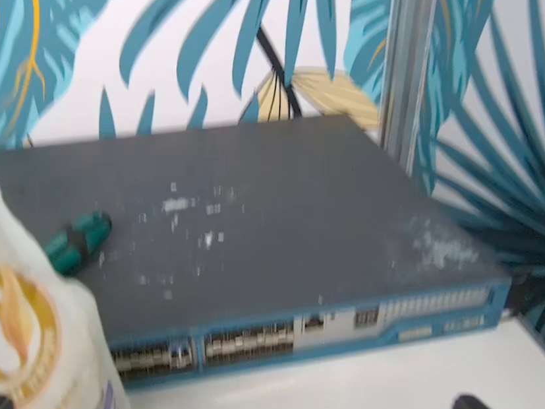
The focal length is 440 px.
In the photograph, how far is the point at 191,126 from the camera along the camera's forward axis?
0.525 meters

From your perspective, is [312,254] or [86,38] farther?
[86,38]

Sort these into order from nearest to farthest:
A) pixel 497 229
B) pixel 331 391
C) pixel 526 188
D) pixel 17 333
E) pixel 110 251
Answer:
pixel 17 333 < pixel 331 391 < pixel 110 251 < pixel 526 188 < pixel 497 229

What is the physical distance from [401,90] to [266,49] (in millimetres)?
167

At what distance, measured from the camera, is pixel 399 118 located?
55.2 cm

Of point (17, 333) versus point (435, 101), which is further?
point (435, 101)

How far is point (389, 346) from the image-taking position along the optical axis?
0.326 m

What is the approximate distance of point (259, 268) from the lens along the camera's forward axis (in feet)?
1.059

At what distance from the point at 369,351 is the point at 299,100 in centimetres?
30.6

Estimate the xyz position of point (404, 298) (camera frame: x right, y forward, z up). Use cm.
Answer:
(8.5, 30.9, -5.6)

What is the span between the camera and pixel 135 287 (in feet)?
0.999

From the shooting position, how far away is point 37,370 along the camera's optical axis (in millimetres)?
146

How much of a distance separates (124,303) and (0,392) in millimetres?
158

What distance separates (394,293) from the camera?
307mm

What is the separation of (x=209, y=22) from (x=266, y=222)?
0.777 ft

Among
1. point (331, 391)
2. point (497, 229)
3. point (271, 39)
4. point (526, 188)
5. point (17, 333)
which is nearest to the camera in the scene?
point (17, 333)

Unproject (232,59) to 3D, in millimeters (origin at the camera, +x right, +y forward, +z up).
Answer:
(-47, 500, 157)

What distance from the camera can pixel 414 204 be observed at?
39.0 cm

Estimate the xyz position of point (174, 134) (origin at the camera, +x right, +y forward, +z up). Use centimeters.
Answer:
(-11.5, 50.2, 7.7)

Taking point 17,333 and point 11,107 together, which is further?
point 11,107

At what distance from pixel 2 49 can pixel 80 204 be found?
0.651 ft

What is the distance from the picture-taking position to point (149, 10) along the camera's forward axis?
454 millimetres

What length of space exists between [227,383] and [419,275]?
146 mm
